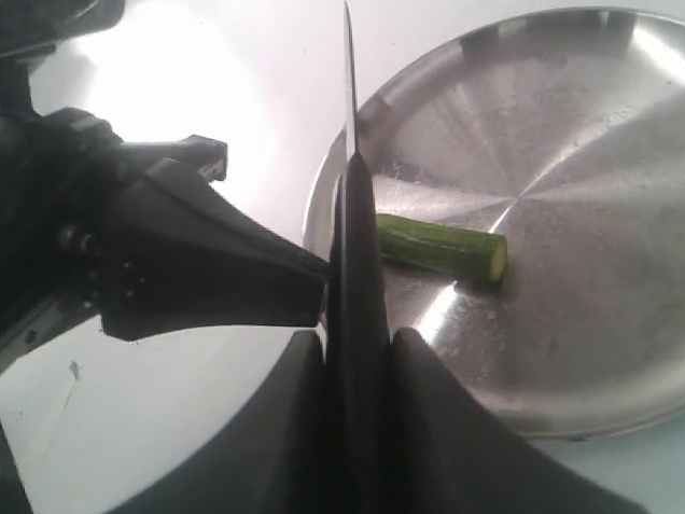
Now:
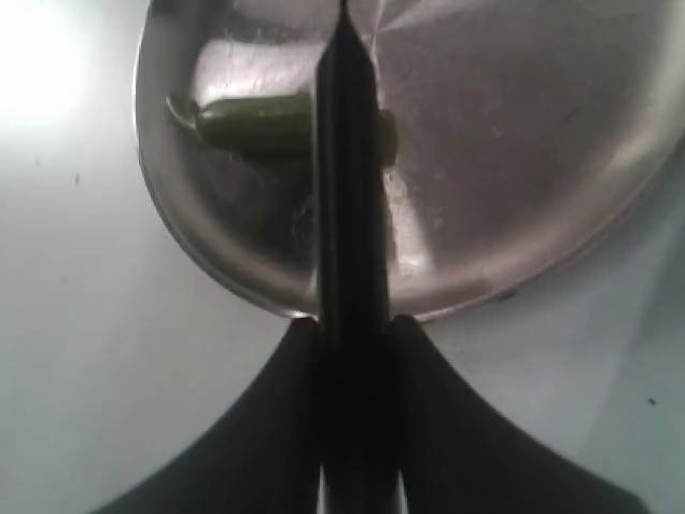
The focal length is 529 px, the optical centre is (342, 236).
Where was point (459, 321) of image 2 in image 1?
[547, 438]
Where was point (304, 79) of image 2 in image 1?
[451, 215]
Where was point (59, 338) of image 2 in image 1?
[193, 361]
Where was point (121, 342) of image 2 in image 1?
[245, 377]
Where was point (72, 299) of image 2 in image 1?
[213, 331]
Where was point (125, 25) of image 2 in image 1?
[313, 135]
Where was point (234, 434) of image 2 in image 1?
on the gripper
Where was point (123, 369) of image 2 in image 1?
[241, 400]
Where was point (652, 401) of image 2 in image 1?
out of view
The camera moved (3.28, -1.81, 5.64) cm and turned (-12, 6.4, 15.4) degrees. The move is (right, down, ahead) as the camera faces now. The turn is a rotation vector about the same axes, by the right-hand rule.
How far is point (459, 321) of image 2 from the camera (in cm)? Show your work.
Same point in image 1: (547, 438)
Lens distortion: small
Corrected for the turn = (547, 438) rotated by (12, -6.4, -15.4) degrees = (503, 267)
Parallax in y = 267 - 321 = -54 px
Pixels from centre = 267 - 236 = 31 px
Depth = (focal length · move down - pixels from centre · move ahead) / parallax = (529 · (-1.81) - 31 · 5.64) / (-54) = (-957.49 - 174.84) / (-54) = -1132.33 / (-54) = 21.0 cm
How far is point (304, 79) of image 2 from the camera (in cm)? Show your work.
Same point in image 1: (451, 215)
Lens distortion: small
Corrected for the turn = (451, 215) rotated by (12, -6.4, -15.4) degrees = (369, 83)
Parallax in x = 369 - 304 = 65 px
Pixels from centre = 369 - 342 = 27 px
Depth = (focal length · move right - pixels from centre · move ahead) / parallax = (529 · 3.28 - 27 · 5.64) / 65 = (1735.12 - 152.28) / 65 = 1582.84 / 65 = 24.4 cm
